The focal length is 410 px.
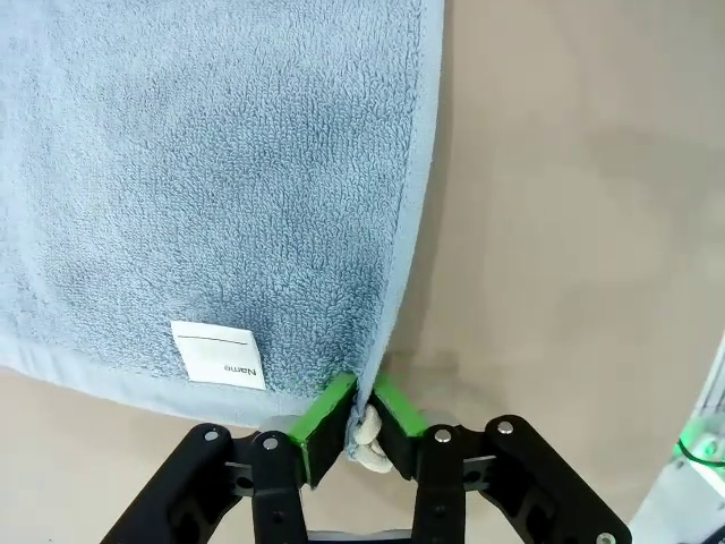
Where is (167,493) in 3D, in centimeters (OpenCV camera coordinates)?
(-5.1, 5.7, 9.0)

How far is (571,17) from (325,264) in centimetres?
12.6

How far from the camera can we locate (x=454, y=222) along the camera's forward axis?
13.3 centimetres

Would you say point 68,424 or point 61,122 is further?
point 68,424

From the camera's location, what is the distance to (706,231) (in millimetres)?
131

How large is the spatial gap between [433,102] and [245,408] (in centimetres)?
13.3

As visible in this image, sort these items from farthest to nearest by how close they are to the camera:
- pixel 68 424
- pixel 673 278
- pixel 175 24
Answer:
pixel 68 424
pixel 673 278
pixel 175 24

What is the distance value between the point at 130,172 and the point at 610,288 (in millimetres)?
184

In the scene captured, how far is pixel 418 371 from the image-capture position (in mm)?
149

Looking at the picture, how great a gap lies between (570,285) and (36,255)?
21.8 cm

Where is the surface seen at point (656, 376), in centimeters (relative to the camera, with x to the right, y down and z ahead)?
(13.5, 4.4, 15.0)

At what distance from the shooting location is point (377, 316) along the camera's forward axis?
14.1 cm

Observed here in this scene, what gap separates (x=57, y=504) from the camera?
186 mm

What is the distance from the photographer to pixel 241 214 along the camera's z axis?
13.3 centimetres

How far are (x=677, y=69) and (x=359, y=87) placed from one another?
12.9 centimetres

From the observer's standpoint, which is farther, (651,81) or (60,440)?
(60,440)

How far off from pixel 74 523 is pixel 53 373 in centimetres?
13.1

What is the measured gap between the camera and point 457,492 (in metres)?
0.092

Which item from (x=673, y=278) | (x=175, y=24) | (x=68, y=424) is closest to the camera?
(x=175, y=24)

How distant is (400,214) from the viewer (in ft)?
0.431

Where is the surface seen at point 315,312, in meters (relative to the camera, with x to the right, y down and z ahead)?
(-0.016, 0.011, 0.143)

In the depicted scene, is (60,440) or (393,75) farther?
(60,440)

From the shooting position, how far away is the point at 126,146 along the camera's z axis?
12.6 centimetres
